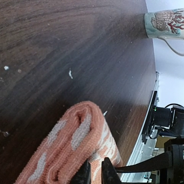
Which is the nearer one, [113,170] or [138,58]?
[113,170]

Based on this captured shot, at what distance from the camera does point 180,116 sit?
1.001ft

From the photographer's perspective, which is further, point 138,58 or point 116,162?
point 138,58

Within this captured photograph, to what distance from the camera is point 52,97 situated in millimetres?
84

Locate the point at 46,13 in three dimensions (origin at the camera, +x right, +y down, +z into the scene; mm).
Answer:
(-31, -52, 71)

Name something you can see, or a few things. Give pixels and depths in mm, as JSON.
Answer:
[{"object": "patterned mug", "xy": [170, 24], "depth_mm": 246}]

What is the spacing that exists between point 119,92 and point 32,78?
12.7 centimetres

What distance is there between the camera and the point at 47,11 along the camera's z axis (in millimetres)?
72

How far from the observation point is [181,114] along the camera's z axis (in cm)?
30.3

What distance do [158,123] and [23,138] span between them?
39.4 cm

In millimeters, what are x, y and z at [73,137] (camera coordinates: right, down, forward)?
(-12, 30, 82)

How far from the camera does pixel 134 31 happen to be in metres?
0.216

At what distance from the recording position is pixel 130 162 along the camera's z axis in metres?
0.277

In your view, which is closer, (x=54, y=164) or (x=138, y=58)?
(x=54, y=164)

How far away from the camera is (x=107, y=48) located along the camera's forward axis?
13.8 centimetres

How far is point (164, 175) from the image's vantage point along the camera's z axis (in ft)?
0.436

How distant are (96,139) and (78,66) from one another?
0.059 m

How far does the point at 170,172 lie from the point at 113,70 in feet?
0.462
